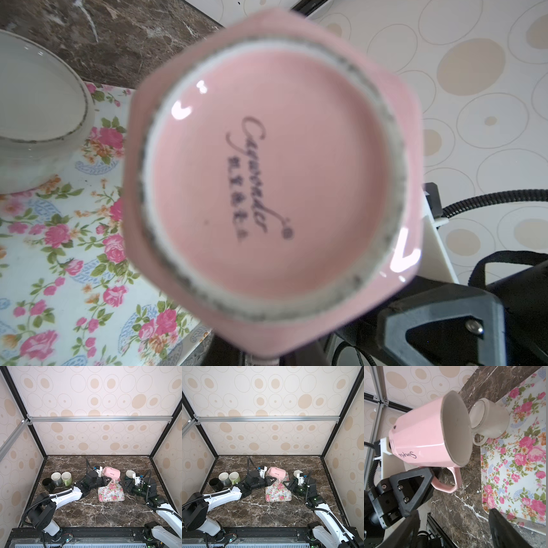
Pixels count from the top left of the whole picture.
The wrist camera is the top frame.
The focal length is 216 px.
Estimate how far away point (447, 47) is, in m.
0.465
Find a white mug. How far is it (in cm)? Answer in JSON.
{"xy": [6, 114], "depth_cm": 12.6}
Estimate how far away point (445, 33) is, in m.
0.464
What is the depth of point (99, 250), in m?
0.208
